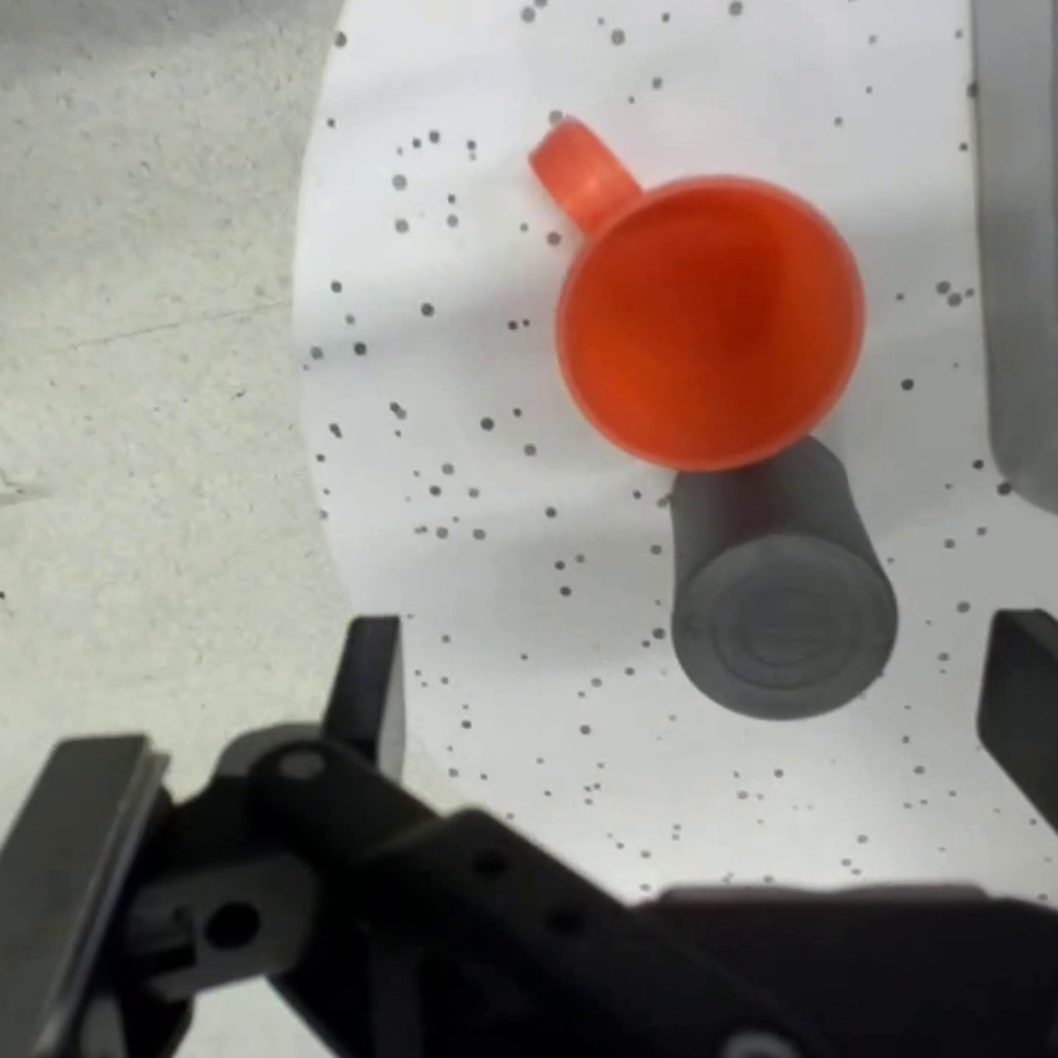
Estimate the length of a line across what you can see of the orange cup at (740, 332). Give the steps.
Physical span ≈ 5.7 cm
Endpoints: (567, 276), (852, 369)
Span in the image = √((852 - 567)² + (369 - 276)²) = 300 px
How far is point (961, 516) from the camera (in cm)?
25.8
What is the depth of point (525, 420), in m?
0.263
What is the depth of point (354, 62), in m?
0.231
